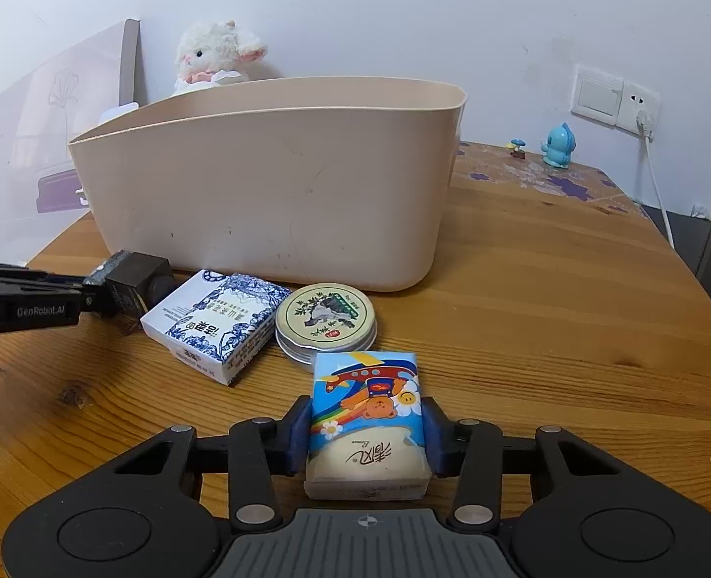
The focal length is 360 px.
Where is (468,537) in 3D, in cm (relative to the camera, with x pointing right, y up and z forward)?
(1.8, -4.0, 4.8)

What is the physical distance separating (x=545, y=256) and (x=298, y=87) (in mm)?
284

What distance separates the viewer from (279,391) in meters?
0.179

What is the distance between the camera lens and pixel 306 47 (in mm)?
519

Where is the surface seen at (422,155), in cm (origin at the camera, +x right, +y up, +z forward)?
(3.2, 6.6, 17.2)

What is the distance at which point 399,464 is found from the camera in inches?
4.36

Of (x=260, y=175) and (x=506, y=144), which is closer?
(x=260, y=175)

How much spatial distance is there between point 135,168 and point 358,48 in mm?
464

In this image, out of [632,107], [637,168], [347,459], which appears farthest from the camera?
[637,168]

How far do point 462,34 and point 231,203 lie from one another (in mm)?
495

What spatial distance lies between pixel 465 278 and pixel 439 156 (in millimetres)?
102

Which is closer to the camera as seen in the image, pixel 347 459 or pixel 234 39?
pixel 347 459

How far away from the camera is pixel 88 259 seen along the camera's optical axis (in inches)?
11.73

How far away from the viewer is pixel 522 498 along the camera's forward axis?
0.125m

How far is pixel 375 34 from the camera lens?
48.9cm

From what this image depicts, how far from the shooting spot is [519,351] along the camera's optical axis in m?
0.197

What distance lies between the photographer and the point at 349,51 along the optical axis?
514 mm

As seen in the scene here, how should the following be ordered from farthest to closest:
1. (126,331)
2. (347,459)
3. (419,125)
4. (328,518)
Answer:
(126,331) > (419,125) > (347,459) > (328,518)

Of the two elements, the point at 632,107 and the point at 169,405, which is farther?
the point at 632,107

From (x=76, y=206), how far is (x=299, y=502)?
2.821ft

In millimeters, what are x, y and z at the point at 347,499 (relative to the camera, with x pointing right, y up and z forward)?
(-3, -75, 118)

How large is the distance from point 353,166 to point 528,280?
0.521 feet

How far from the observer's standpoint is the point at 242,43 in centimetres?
45.6
